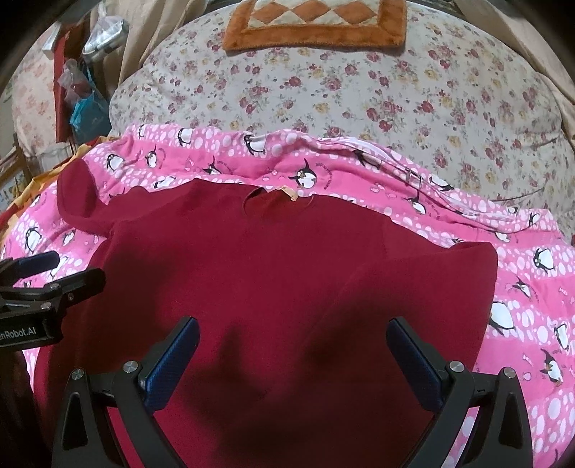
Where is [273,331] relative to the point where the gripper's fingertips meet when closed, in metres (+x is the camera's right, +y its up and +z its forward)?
(-0.012, -0.016, 0.017)

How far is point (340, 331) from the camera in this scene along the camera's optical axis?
139 mm

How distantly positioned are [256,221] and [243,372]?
0.179 metres

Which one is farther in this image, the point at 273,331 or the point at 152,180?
the point at 152,180

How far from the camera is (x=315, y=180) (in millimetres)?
339

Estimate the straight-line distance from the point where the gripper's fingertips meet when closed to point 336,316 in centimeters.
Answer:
3.5

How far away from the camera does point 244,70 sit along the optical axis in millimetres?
344

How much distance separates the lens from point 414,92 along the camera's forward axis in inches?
10.87

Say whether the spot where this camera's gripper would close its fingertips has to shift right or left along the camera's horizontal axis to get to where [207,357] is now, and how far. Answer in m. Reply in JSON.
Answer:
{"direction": "left", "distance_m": 0.057}

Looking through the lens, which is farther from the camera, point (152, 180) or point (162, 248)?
point (152, 180)

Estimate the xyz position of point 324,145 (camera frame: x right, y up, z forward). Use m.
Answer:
(0.055, 0.171, 0.315)

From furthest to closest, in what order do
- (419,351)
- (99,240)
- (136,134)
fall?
(136,134) → (99,240) → (419,351)

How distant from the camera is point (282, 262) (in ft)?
0.656

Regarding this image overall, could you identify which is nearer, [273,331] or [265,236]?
[273,331]

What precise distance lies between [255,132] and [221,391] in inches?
16.05

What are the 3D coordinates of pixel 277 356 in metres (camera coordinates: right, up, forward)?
(-0.008, -0.065, 0.133)

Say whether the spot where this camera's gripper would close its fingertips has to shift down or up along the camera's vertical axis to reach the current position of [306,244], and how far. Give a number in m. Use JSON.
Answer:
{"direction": "up", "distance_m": 0.048}

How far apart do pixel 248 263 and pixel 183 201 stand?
16.8 cm

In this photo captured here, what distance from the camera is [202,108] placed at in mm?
402

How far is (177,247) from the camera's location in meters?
0.211

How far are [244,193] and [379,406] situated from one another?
0.309 meters

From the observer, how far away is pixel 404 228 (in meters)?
0.254

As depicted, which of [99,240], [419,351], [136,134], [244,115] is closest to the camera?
[419,351]

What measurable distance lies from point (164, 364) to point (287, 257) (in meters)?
0.149

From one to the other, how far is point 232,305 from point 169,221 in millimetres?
159

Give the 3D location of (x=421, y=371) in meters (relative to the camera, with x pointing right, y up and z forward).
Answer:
(0.054, -0.048, 0.070)

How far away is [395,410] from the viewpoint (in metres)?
0.101
